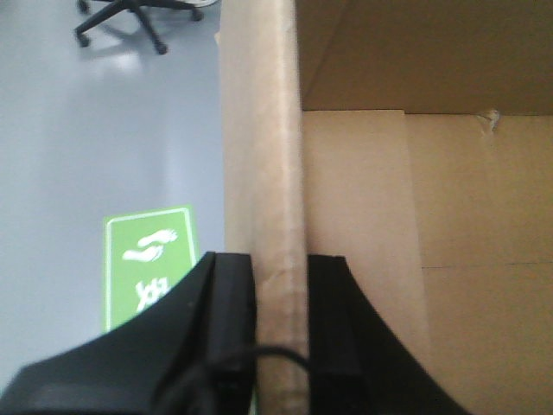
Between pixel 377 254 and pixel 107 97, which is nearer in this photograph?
pixel 377 254

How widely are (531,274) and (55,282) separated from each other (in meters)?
1.122

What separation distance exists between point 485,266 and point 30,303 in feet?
3.853

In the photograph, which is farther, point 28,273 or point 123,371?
point 28,273

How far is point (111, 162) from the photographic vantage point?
1489 mm

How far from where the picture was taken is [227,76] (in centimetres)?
22.4

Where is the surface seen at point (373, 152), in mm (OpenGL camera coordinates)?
(84, 28, -333)

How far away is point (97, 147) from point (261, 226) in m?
1.524

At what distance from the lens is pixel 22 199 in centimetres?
141.5

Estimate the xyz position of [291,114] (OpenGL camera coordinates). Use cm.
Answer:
(0.6, 1.7, -10.2)

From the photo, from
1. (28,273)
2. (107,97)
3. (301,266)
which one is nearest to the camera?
(301,266)

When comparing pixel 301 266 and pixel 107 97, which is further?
pixel 107 97

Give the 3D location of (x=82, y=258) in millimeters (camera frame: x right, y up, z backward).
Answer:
(-499, -190, -1167)

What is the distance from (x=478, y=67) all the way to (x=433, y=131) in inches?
3.03

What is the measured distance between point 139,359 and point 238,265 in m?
0.042

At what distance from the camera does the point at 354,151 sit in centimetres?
33.0

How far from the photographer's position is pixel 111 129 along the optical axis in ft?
5.101

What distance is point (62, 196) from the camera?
53.58 inches

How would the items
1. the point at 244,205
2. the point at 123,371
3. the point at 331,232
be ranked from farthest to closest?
the point at 331,232, the point at 244,205, the point at 123,371

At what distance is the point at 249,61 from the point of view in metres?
0.130

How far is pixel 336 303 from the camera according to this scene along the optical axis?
0.299ft

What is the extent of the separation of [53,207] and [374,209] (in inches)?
49.41

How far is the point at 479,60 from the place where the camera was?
0.911 feet
